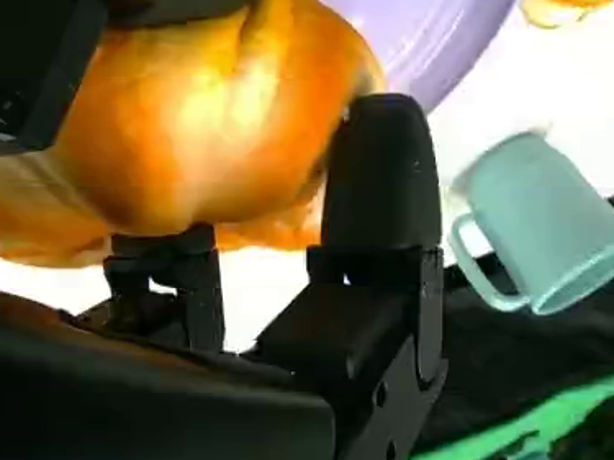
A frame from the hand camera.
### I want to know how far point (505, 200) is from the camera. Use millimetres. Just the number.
388

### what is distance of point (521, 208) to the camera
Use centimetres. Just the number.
38.0

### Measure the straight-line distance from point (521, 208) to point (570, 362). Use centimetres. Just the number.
57.6

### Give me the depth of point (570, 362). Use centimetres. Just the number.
86.7

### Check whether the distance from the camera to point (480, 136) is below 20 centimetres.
No

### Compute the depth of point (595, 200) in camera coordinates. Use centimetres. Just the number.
36.9

